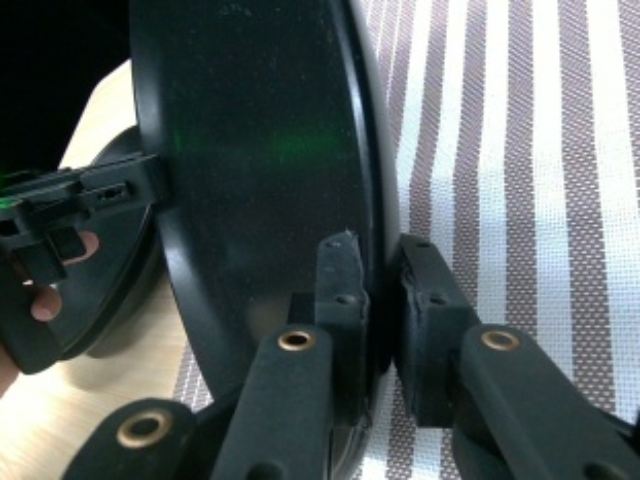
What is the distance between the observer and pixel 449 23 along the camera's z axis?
241 mm

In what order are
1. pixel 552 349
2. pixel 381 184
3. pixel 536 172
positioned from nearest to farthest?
pixel 381 184, pixel 552 349, pixel 536 172

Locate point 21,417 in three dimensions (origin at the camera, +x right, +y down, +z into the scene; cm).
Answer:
(-28.4, 16.9, 43.1)

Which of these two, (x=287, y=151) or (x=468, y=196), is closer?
(x=287, y=151)

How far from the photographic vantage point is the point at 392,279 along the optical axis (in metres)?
0.09

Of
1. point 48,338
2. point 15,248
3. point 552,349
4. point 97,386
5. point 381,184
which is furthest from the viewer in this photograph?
point 97,386

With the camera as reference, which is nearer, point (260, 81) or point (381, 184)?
point (381, 184)

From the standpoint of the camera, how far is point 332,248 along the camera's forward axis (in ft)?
0.32

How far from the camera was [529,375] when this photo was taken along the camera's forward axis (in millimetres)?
62

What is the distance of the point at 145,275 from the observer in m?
0.32

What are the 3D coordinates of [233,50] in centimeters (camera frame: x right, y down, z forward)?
(-3.3, -7.3, 17.3)

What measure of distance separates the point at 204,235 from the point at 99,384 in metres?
0.20

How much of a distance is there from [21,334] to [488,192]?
25.5 cm

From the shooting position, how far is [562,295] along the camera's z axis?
0.16 meters

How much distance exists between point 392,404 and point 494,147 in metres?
0.12

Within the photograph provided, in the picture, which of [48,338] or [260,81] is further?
[48,338]

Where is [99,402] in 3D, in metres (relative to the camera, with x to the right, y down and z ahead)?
(-0.167, 0.124, 0.344)

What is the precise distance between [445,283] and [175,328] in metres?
0.27

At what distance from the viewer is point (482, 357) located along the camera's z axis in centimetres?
6.6

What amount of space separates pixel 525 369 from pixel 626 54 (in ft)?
0.56

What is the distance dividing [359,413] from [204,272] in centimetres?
17.6

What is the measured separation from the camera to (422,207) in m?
0.21

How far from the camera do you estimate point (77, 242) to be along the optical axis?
253 millimetres
